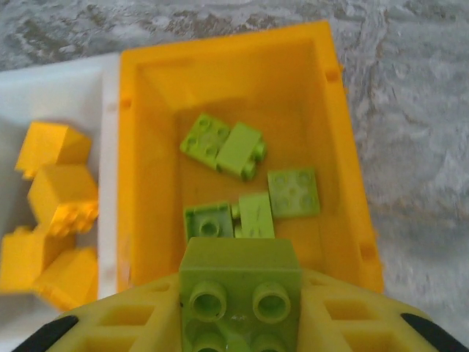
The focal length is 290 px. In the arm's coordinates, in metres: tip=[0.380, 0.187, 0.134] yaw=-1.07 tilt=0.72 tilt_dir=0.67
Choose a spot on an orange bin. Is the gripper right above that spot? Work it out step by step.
Orange bin: pixel (274, 81)
Going straight down, the gripper lands at: (238, 284)
Gap right in the image ≈ 0.016 m
Gap up in the image ≈ 0.121 m
Image right, in the arm's axes = (cos(yaw), sin(yaw)) = (cos(-1.07), sin(-1.07)) = (0.480, -0.877)
Image up, in the arm's axes = (-sin(yaw), cos(yaw)) = (0.877, 0.480)
Move = gap right × image right + gap up × image up = 0.016 × (0.480, -0.877) + 0.121 × (0.877, 0.480) = (0.114, 0.044) m
New position = tip + move = (0.380, 0.187) + (0.114, 0.044) = (0.494, 0.231) m
Length of the move = √(0.114² + 0.044²) = 0.122 m
Lined up (within 0.02 m)? 0.122 ≥ 0.02, so no
